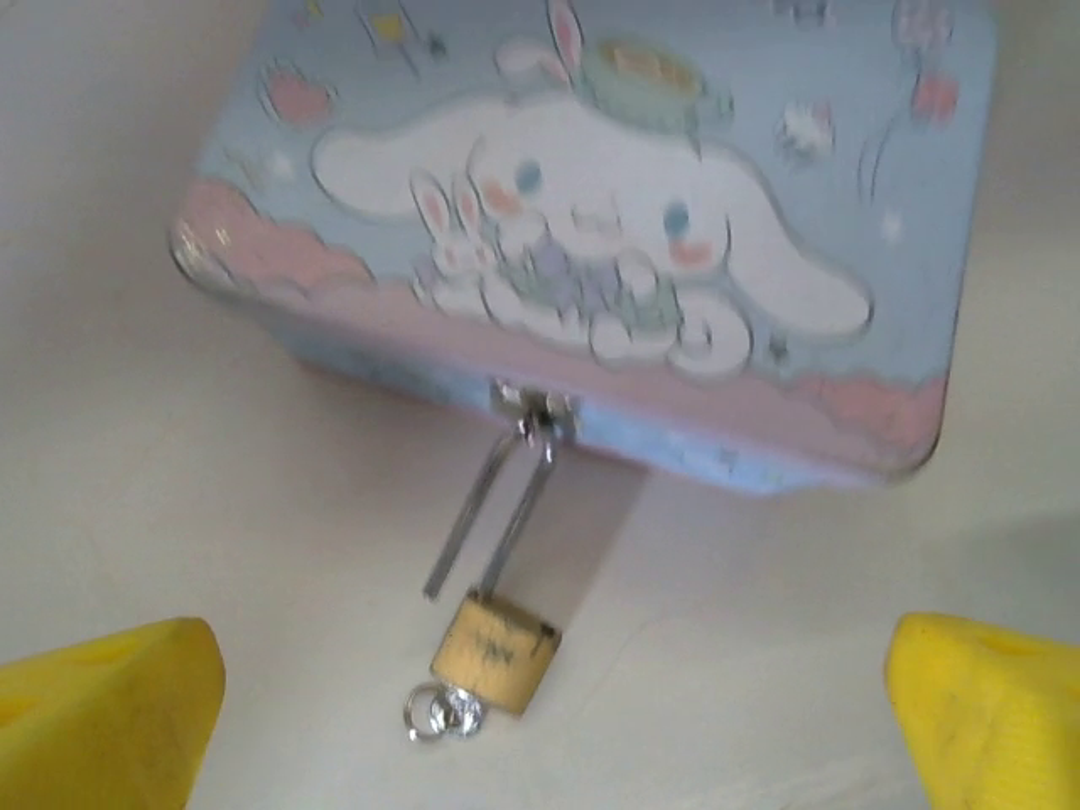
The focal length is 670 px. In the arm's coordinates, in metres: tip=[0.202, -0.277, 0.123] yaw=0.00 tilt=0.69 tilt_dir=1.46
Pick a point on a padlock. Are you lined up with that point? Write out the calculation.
Padlock: pixel (493, 655)
Going straight down, the gripper lands at: (522, 604)
Offset right in the picture ≈ -0.009 m
Offset up in the picture ≈ -0.012 m
Picture right, in the arm's axes = (cos(yaw), sin(yaw)) = (cos(0.00), sin(0.00)) = (1.000, 0.000)
Picture up, in the arm's axes = (-sin(yaw), cos(yaw)) = (0.000, 1.000)
Move = offset right × picture right + offset up × picture up = -0.009 × (1.000, 0.000) + (-0.012) × (0.000, 1.000) = (-0.009, -0.012) m
Target = tip + move = (0.202, -0.277) + (-0.009, -0.012) = (0.193, -0.289) m
Distance to move = √((-0.009)² + (-0.012)²) = 0.015 m
Lined up (within 0.02 m)? 0.015 < 0.02, so yes
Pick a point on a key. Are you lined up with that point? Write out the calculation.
Key: pixel (442, 714)
Going straight down, the gripper lands at: (522, 604)
Offset right in the picture ≈ -0.024 m
Offset up in the picture ≈ -0.031 m
Picture right, in the arm's axes = (cos(yaw), sin(yaw)) = (cos(0.00), sin(0.00)) = (1.000, 0.000)
Picture up, in the arm's axes = (-sin(yaw), cos(yaw)) = (0.000, 1.000)
Move = offset right × picture right + offset up × picture up = -0.024 × (1.000, 0.000) + (-0.031) × (0.000, 1.000) = (-0.024, -0.031) m
Target = tip + move = (0.202, -0.277) + (-0.024, -0.031) = (0.178, -0.308) m
Distance to move = √((-0.024)² + (-0.031)²) = 0.039 m
Lined up (within 0.02 m)? 0.039 ≥ 0.02, so no
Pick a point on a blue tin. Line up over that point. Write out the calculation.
Blue tin: pixel (591, 203)
Going straight down, the gripper lands at: (522, 604)
Offset right in the picture ≈ 0.014 m
Offset up in the picture ≈ 0.092 m
Picture right, in the arm's axes = (cos(yaw), sin(yaw)) = (cos(0.00), sin(0.00)) = (1.000, 0.000)
Picture up, in the arm's axes = (-sin(yaw), cos(yaw)) = (0.000, 1.000)
Move = offset right × picture right + offset up × picture up = 0.014 × (1.000, 0.000) + 0.092 × (0.000, 1.000) = (0.014, 0.092) m
Target = tip + move = (0.202, -0.277) + (0.014, 0.092) = (0.216, -0.185) m
Distance to move = √(0.014² + 0.092²) = 0.093 m
Lined up to begin with (within 0.02 m)? 0.093 ≥ 0.02, so no
